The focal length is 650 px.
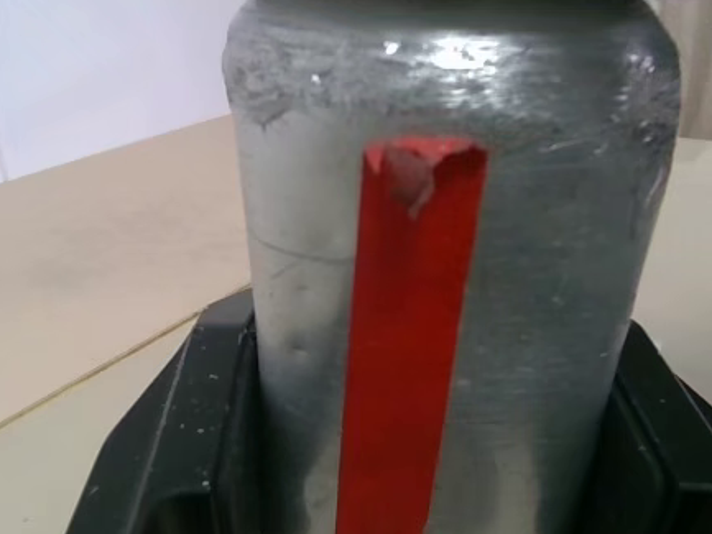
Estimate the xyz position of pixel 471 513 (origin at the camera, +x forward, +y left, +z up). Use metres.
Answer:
(0.068, -0.012, -0.026)

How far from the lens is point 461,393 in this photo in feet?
0.20

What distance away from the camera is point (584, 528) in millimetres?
75

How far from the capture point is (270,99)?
6.0 centimetres

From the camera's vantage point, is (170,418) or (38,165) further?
(38,165)

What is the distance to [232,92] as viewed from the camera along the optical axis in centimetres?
6.3

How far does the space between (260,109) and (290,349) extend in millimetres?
23

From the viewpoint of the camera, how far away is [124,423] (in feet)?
0.21

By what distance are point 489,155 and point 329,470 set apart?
1.45 inches

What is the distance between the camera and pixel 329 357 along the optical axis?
63 mm

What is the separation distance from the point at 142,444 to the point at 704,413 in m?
0.06

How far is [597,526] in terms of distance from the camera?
2.81 inches

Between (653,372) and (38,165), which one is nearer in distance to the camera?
(653,372)

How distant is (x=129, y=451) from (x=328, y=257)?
2.7cm

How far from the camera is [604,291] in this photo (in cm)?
6.1

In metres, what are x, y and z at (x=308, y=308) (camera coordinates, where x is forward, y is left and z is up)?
(0.062, 0.004, -0.004)

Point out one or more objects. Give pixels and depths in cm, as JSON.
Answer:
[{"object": "jar", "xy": [446, 363], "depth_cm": 6.0}]
